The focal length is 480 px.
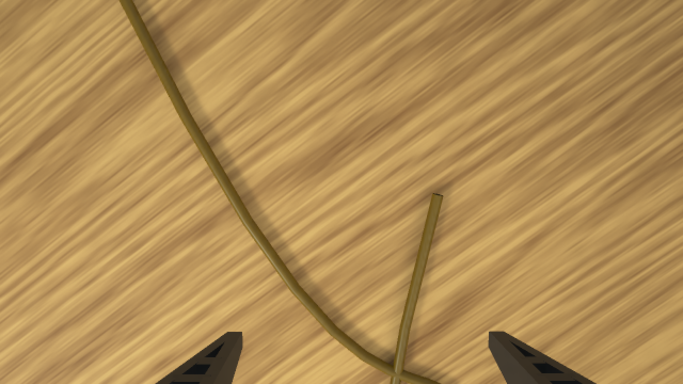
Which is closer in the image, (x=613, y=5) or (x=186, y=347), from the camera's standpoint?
(x=613, y=5)

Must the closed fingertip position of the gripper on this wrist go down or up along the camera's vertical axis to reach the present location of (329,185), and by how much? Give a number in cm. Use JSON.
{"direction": "up", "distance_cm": 5.0}

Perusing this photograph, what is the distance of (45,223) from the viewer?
287 millimetres

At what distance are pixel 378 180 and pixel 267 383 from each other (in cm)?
14.7

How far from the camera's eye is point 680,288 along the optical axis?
0.293 m

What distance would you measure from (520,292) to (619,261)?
0.204ft

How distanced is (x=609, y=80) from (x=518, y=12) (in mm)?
66

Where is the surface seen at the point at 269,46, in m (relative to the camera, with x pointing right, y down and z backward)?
(-0.040, -0.082, -0.270)

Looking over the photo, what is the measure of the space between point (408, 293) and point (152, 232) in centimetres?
15.9

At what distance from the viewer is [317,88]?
273 mm

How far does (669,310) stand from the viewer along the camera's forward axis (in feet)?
0.971

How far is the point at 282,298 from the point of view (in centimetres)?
29.5

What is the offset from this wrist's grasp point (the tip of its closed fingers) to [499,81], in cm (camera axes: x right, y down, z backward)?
(8.2, -10.9, -12.1)

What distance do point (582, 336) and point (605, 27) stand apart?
0.185m

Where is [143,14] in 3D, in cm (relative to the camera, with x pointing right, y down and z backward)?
(-11.0, -9.9, -26.7)

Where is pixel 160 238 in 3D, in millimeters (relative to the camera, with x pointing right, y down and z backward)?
(-109, 28, -288)

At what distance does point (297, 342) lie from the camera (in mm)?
300

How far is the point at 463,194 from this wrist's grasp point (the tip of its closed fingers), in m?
0.154

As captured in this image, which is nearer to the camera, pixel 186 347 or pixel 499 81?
pixel 499 81

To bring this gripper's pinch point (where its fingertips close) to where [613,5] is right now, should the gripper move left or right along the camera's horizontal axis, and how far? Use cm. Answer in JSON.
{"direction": "right", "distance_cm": 14.3}

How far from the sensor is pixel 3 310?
29.6 cm

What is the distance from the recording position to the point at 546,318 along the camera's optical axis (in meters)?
0.297

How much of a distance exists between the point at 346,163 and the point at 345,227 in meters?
0.038

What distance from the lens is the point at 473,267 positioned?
0.291 meters
